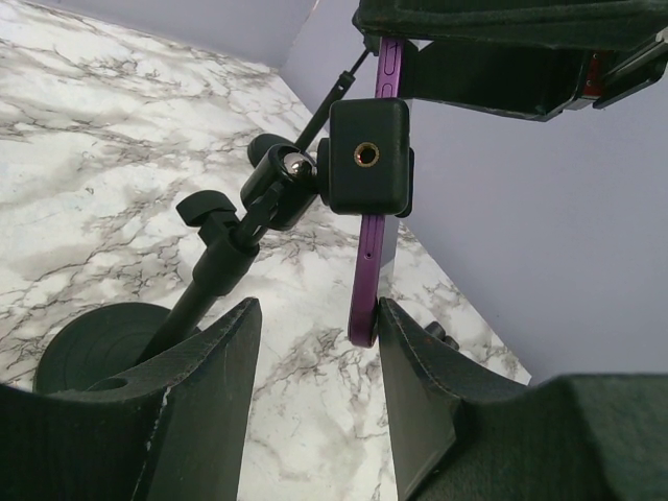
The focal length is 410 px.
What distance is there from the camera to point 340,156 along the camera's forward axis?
13.3 cm

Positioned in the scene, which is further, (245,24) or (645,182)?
(245,24)

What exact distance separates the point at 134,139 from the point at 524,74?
37.6 cm

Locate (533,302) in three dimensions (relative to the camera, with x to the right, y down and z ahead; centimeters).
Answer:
(30.0, 7.1, 62.2)

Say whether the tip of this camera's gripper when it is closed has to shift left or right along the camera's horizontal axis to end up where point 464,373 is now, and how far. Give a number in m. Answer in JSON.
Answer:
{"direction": "right", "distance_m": 0.032}

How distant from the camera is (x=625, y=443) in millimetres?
30

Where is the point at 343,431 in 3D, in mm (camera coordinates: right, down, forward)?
(5, 149, 346)

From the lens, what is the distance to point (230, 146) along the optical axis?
0.517 meters

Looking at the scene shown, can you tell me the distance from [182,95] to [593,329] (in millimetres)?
655

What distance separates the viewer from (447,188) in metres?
0.664

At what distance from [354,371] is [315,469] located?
4.26 inches

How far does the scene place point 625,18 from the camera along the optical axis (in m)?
0.098

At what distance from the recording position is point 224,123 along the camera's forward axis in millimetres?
546

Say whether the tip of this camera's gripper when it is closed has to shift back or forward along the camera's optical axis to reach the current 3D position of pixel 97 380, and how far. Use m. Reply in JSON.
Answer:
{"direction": "forward", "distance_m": 0.090}

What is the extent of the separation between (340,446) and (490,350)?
0.337m

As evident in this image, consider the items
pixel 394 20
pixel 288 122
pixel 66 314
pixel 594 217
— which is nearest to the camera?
pixel 394 20

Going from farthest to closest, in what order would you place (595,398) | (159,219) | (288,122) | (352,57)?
(352,57) > (288,122) > (159,219) > (595,398)

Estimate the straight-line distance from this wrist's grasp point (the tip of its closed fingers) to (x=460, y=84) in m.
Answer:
0.133

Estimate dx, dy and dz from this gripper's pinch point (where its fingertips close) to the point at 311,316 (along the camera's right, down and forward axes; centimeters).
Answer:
(-1.9, 4.2, 26.1)

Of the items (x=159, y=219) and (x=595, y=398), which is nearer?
(x=595, y=398)

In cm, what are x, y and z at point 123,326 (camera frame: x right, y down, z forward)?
(-14.2, 4.7, 27.0)

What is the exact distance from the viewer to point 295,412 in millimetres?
328

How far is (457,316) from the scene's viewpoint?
0.594 meters

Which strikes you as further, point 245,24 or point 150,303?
point 245,24

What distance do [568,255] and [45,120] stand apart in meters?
0.647

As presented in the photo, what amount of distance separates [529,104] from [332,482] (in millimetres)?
287

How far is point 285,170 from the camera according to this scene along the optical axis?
6.47 inches
